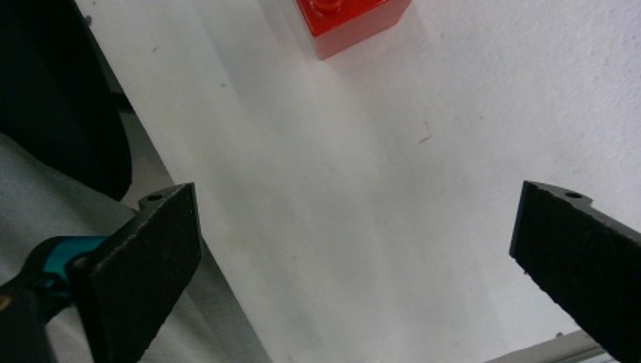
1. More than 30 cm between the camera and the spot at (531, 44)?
nope
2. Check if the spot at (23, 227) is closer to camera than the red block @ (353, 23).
nope
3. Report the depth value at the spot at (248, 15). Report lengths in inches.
roughly 5 in
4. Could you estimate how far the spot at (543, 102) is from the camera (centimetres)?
roughly 13 cm
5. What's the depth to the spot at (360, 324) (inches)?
roughly 6 in
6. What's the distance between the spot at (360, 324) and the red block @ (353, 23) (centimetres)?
roughly 12 cm
